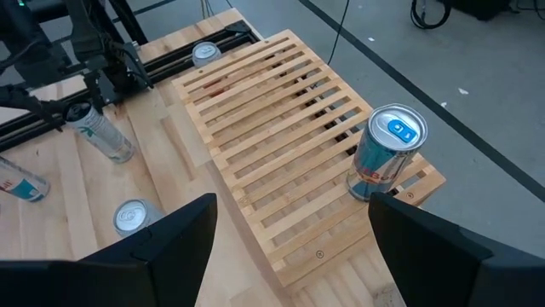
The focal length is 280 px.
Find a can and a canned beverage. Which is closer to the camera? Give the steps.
Can: pixel (91, 124), depth ≈ 51.5 cm
Canned beverage: pixel (394, 136), depth ≈ 24.8 cm
Comparison: 24.8 < 51.5
Answer: canned beverage
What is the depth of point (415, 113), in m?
0.256
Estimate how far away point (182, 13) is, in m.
2.463
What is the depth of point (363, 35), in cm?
209.1
